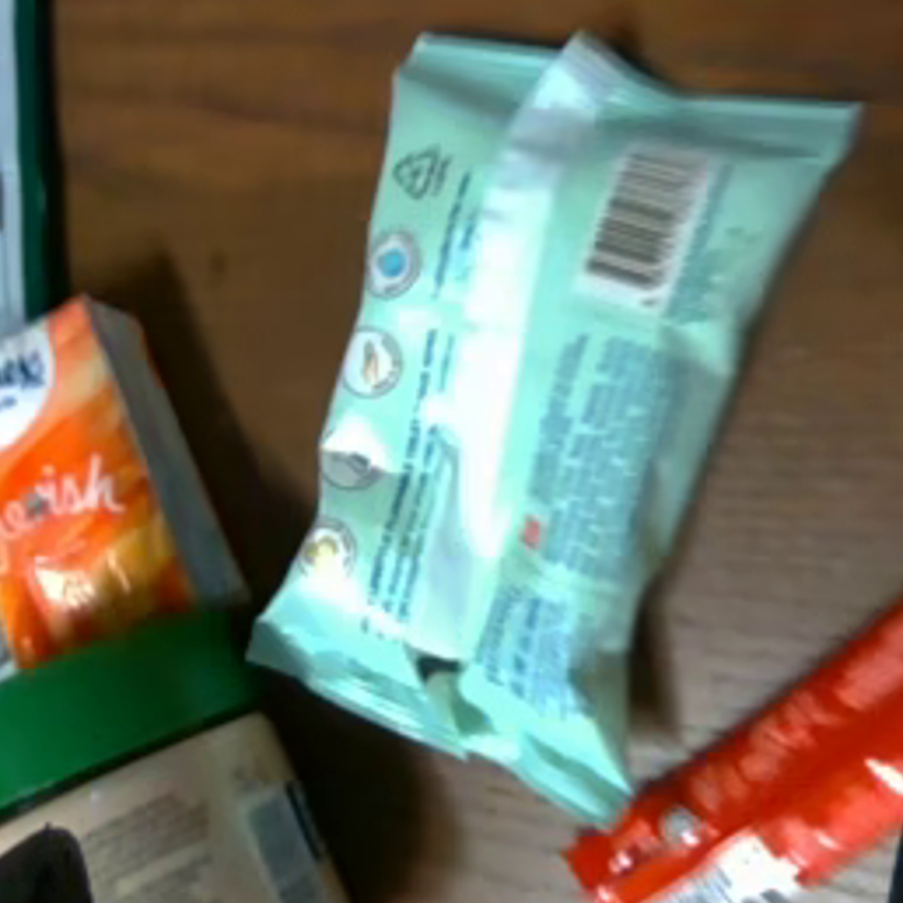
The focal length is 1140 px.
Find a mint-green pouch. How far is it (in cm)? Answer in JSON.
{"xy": [596, 197], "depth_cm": 19.3}
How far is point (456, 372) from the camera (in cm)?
20.8
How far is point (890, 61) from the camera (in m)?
0.190
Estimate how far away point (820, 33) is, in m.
0.194
